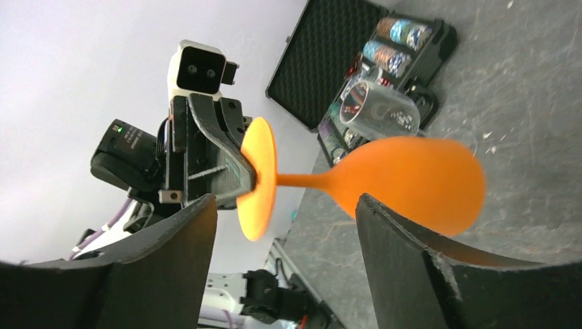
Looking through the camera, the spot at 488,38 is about 17.1in away.
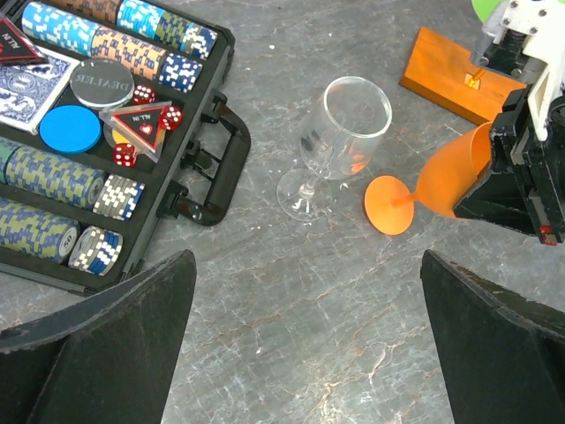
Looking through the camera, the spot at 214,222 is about 16.2in away.
